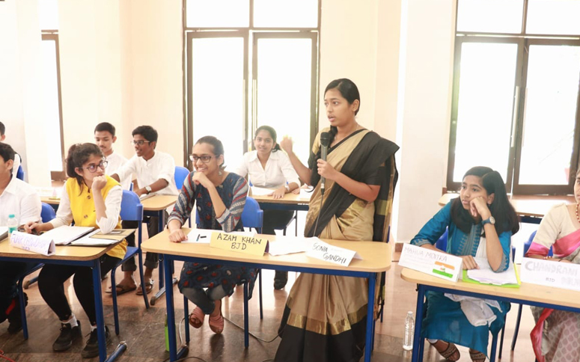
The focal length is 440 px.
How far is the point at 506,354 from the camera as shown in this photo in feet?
7.96

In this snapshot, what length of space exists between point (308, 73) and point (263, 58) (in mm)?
669

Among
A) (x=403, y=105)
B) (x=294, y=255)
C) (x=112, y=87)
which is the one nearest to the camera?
(x=294, y=255)

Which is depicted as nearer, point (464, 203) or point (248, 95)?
point (464, 203)

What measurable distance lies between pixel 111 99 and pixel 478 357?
5.14 m

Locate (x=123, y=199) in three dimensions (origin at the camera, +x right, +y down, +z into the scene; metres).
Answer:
(-1.04, 0.11, 2.73)

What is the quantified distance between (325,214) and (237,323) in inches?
40.6

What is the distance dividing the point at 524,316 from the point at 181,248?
7.69ft

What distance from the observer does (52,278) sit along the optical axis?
231 cm

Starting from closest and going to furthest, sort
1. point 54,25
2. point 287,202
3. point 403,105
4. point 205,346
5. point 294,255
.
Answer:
point 294,255 → point 205,346 → point 287,202 → point 403,105 → point 54,25

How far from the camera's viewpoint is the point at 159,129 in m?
6.17

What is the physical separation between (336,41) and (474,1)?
2159 mm

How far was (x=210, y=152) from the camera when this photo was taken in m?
2.34

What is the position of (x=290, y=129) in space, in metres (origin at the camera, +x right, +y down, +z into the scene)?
(0.01, -0.73, 6.13)

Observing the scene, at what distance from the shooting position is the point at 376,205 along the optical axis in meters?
2.13

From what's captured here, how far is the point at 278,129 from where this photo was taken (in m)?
6.16

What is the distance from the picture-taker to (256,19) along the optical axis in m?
5.95

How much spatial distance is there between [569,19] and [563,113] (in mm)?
1313

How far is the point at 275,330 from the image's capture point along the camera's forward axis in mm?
2634

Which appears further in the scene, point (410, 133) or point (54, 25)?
point (54, 25)

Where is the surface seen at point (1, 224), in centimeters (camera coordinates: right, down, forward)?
(-164, 25, 249)

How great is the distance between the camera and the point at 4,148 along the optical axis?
8.04ft
